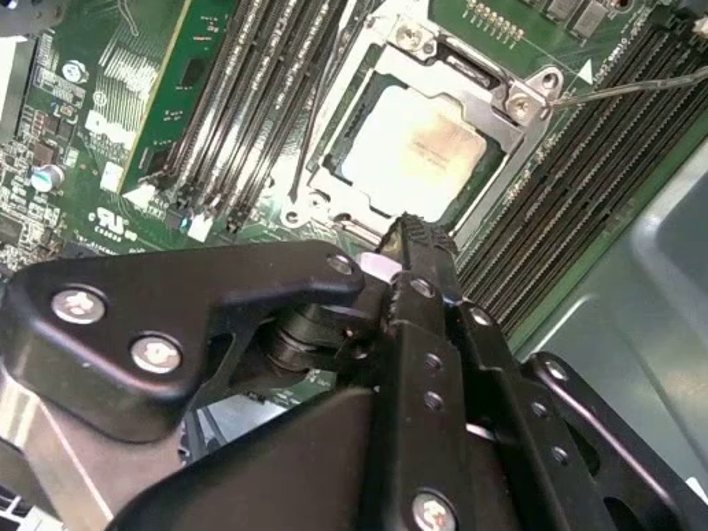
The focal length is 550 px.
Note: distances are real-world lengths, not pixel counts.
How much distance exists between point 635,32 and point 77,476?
0.668 feet

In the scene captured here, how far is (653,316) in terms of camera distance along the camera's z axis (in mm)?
182

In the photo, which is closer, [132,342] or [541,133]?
[132,342]

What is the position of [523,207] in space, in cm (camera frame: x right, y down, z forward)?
(6.7, -2.3, 21.3)

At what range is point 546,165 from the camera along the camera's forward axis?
0.205 meters

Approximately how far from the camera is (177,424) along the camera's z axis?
0.072m

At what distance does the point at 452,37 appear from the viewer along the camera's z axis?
0.183 m

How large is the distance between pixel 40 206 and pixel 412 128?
6.10 inches

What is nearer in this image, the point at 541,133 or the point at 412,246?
the point at 412,246

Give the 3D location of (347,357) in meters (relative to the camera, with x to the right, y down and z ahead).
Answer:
(-0.001, 0.019, 0.113)

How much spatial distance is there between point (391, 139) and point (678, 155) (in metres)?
0.109

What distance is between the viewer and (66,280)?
74 millimetres

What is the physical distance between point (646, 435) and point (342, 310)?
0.375 ft

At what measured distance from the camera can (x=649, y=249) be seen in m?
0.202

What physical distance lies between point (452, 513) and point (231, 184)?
0.571 feet

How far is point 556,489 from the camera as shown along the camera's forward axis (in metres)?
0.073

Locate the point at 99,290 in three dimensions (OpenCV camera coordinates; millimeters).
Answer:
(-35, 3, 75)

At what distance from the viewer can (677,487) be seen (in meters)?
0.092

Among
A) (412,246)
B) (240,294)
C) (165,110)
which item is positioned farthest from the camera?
(165,110)

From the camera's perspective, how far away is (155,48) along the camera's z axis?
0.643 ft

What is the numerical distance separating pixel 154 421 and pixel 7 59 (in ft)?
0.591

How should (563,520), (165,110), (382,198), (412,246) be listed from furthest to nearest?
(382,198)
(165,110)
(412,246)
(563,520)

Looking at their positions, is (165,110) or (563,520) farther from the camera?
(165,110)
